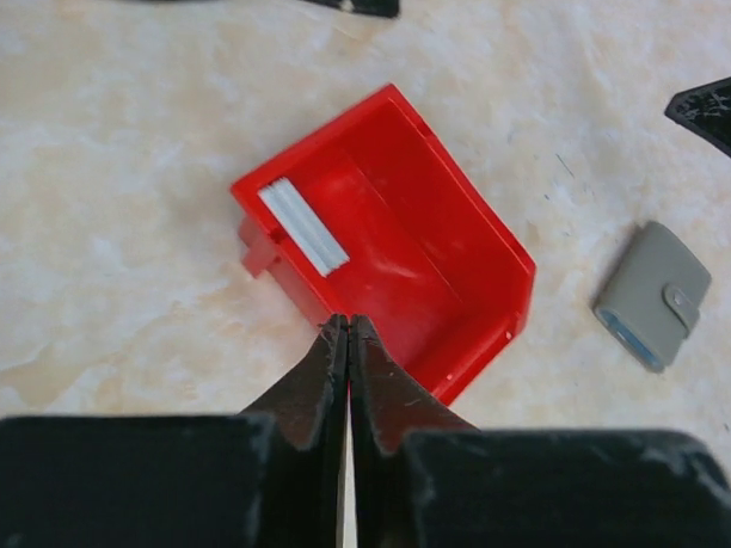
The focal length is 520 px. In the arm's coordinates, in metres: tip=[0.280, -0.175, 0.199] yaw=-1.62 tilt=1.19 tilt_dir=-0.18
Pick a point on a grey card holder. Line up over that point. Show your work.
Grey card holder: at (647, 303)
Going straight down, the gripper lands at: (257, 377)
Offset right in the image ≈ 0.303 m
Offset up in the image ≈ 0.063 m
Image right, in the arm's axes = (cos(yaw), sin(yaw)) = (cos(-1.62), sin(-1.62)) = (-0.049, -0.999)
Image up, in the arm's axes = (-sin(yaw), cos(yaw)) = (0.999, -0.049)
Move = offset right × image right + offset up × image up = 0.303 × (-0.049, -0.999) + 0.063 × (0.999, -0.049) = (0.048, -0.306) m
New position = tip + move = (0.280, -0.175) + (0.048, -0.306) = (0.328, -0.481) m
Distance to move = √(0.048² + (-0.306)²) = 0.310 m
Lined up to begin with (within 0.02 m)? 0.310 ≥ 0.02, so no
